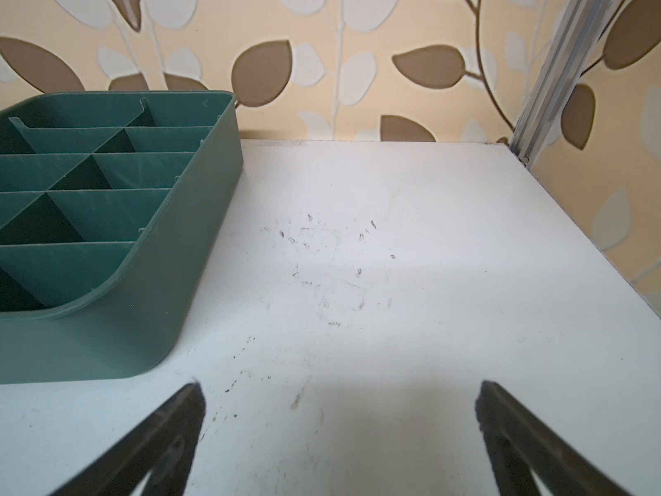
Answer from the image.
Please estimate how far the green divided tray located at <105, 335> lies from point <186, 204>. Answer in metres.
About 0.095 metres.
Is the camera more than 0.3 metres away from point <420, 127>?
Yes.
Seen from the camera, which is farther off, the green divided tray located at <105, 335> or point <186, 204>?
Point <186, 204>.
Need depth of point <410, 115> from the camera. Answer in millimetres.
About 444 millimetres.
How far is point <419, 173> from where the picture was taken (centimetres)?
About 37.1 centimetres.
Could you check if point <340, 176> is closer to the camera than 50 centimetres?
Yes.
